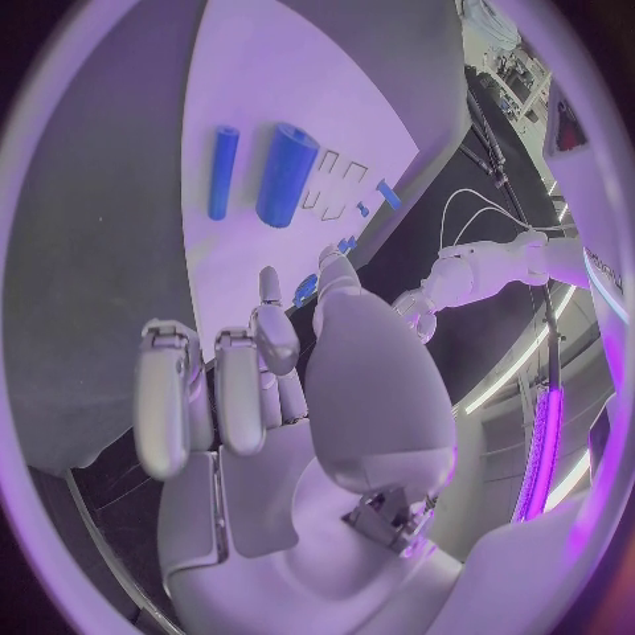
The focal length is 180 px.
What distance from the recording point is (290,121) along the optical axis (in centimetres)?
9.7

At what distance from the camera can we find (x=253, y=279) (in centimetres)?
23.0

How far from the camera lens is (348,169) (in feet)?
0.51

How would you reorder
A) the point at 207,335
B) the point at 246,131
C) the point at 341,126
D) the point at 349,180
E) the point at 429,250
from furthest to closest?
the point at 429,250 > the point at 207,335 > the point at 349,180 > the point at 341,126 > the point at 246,131

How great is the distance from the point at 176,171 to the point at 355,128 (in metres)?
0.16

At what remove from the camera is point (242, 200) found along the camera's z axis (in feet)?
0.41

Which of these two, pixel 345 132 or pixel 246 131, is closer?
pixel 246 131

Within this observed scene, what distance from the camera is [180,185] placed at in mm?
83

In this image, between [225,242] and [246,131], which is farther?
[225,242]

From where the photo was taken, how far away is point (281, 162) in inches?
3.83

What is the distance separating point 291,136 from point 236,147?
0.03 m

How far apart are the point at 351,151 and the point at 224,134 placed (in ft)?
0.48

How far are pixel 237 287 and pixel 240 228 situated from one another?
0.268 feet

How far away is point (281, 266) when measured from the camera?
0.26m

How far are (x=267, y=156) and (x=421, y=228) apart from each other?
77.2cm

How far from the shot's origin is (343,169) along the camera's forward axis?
15.4 centimetres

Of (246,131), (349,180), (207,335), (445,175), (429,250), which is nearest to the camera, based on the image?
(246,131)

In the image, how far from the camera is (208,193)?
0.328ft

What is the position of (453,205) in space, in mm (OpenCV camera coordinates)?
(564, -354, 523)

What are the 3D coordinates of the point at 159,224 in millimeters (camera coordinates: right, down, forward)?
(-103, -51, 89)

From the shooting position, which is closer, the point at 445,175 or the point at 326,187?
the point at 326,187

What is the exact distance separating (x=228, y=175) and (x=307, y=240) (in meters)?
0.17

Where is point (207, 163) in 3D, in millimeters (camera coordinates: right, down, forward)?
(-64, -76, 83)
